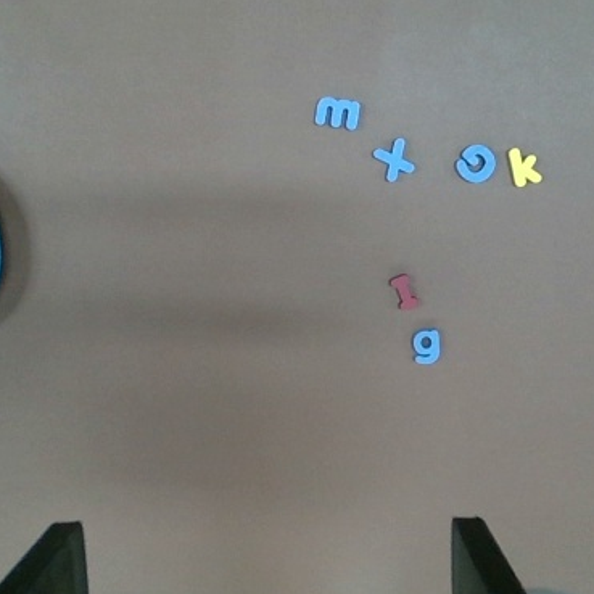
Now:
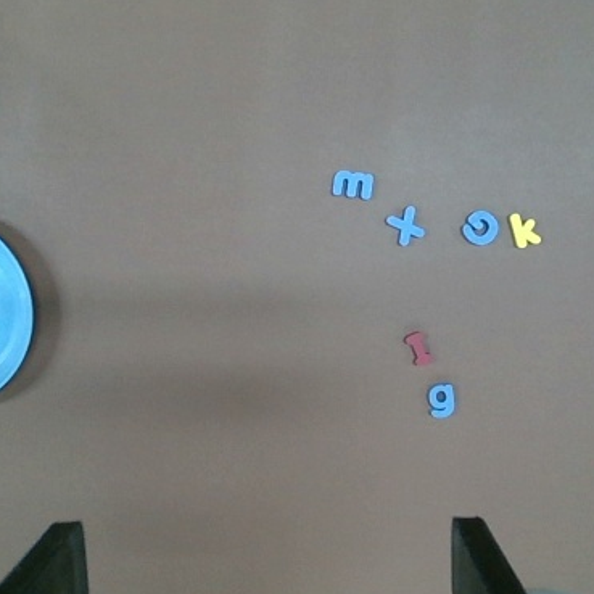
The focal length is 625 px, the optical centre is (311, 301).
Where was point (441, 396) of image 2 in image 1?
[426, 342]
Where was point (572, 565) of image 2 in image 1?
[553, 513]
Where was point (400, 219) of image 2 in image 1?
[388, 153]
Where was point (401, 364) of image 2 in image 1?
[386, 307]
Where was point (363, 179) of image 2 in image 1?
[348, 107]
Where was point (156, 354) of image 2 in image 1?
[130, 292]
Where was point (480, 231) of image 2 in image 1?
[475, 167]
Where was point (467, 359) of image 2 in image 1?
[455, 304]
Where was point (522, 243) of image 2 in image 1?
[520, 182]
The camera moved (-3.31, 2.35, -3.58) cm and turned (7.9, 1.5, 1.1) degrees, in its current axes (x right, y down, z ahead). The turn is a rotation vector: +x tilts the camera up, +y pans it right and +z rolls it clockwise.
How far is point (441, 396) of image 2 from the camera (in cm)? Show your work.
Same point in image 1: (426, 342)
Lens distortion: small
Corrected for the turn = (426, 342) rotated by (-7.9, -1.5, -1.1) degrees = (413, 427)
Parallax in y = 427 − 396 = 31 px
Pixels from centre = 427 − 301 = 126 px
Depth = (focal length × move down − pixels from centre × move ahead) / parallax = (625 × 2.35 − 126 × (-3.58)) / 31 = (1468.75 − (-451.08)) / 31 = 1919.83 / 31 = 61.9 cm
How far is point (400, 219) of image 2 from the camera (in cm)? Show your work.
Same point in image 1: (388, 153)
Lens distortion: small
Corrected for the turn = (388, 153) rotated by (-7.9, -1.5, -1.1) degrees = (368, 241)
Parallax in x = 368 − 400 = -32 px
Pixels from centre = 368 − 311 = 57 px
Depth = (focal length × move right − pixels from centre × move ahead) / parallax = (625 × (-3.31) − 57 × (-3.58)) / (-32) = (-2068.75 − (-204.06)) / (-32) = -1864.69 / (-32) = 58.3 cm
